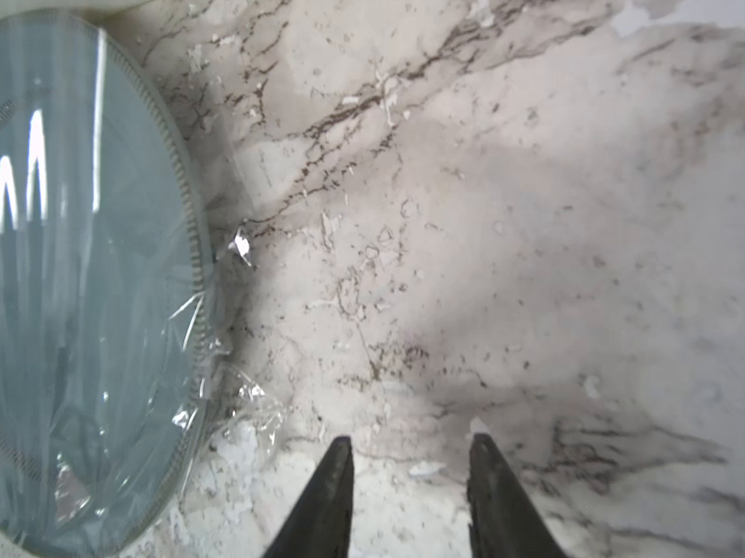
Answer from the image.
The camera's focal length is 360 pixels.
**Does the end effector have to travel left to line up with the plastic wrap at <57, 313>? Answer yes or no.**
Yes.

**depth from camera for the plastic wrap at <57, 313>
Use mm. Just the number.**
168

